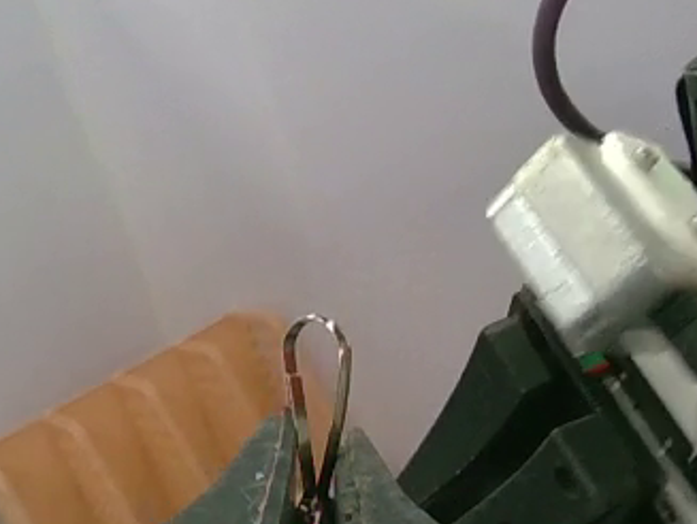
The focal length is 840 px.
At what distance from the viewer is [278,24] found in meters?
0.796

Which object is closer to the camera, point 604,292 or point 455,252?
point 604,292

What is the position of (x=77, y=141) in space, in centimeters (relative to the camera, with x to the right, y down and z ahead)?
(-30.2, -13.3, 93.8)

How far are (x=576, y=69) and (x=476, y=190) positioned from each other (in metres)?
0.136

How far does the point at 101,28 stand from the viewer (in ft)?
2.883

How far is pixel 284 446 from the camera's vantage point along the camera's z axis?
0.127m

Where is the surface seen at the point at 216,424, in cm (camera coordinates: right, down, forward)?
(-14.6, 18.0, 90.7)

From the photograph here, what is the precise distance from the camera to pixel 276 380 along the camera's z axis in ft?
3.093

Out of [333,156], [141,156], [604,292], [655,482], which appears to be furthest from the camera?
[141,156]

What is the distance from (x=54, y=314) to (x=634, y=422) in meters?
0.775

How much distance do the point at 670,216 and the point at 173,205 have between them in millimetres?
804

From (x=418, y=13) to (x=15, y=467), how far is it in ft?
1.836

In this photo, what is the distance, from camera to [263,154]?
854 mm

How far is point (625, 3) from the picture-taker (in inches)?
26.54

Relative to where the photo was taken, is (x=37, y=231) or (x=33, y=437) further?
(x=37, y=231)

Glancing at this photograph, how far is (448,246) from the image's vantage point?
2.648 feet

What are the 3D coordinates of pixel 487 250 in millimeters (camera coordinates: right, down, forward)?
(130, -10, 794)

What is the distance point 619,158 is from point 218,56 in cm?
70.9

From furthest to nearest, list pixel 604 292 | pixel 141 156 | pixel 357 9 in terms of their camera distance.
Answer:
1. pixel 141 156
2. pixel 357 9
3. pixel 604 292

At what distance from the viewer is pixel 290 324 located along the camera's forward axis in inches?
36.12

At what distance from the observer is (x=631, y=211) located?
6.51 inches

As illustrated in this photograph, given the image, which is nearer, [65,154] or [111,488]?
[111,488]

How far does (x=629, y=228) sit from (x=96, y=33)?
0.820 metres
